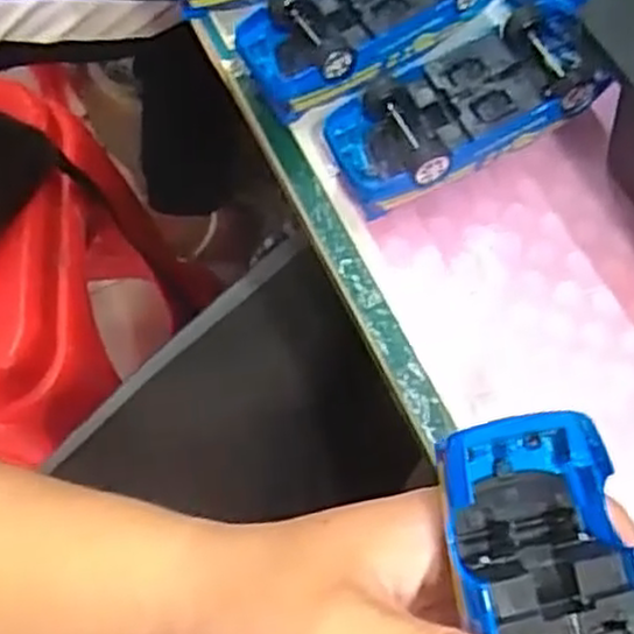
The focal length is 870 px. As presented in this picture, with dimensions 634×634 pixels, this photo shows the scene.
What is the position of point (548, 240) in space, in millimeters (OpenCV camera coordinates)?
(107, -35, 399)

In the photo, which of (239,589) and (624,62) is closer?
(239,589)

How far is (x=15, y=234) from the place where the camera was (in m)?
0.625

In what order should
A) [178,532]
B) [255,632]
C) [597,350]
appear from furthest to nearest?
[597,350] > [178,532] > [255,632]

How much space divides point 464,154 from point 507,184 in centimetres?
3.8

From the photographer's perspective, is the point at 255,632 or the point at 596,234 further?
the point at 596,234

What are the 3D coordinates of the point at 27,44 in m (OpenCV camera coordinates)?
(-0.276, -0.260, 0.849)

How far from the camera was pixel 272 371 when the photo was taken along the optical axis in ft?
1.601

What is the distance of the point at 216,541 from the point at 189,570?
0.043 feet

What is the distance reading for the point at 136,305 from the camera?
48.66 inches

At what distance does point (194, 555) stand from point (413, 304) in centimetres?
15.6

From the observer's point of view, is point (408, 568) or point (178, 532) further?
point (178, 532)

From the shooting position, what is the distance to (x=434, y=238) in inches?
15.82

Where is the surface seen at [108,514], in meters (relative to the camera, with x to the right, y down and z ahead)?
(-0.073, 0.069, 0.310)

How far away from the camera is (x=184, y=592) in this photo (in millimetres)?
279

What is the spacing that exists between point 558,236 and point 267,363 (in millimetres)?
179

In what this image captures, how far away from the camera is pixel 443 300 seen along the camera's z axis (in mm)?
388

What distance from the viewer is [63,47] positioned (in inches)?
34.26

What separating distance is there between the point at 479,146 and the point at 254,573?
0.214 metres

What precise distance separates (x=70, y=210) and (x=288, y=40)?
33.2cm

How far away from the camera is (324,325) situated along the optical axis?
49.2cm

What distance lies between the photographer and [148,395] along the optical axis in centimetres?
50.5

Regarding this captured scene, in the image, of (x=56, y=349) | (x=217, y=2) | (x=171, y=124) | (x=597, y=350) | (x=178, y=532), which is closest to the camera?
(x=178, y=532)
